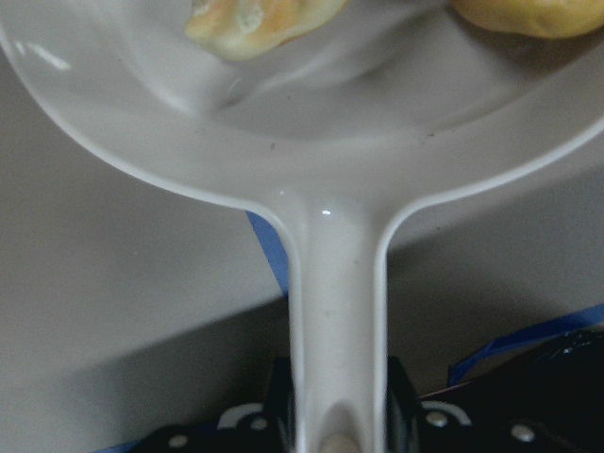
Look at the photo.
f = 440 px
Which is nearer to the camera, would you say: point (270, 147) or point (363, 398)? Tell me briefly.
Looks like point (363, 398).
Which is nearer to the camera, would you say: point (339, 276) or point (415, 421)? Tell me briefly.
Looks like point (415, 421).
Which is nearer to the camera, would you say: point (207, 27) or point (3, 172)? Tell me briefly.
Looks like point (207, 27).
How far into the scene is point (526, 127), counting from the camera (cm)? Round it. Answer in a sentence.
I'd estimate 16 cm.
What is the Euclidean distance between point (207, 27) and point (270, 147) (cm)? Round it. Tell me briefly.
Best guess: 5 cm.
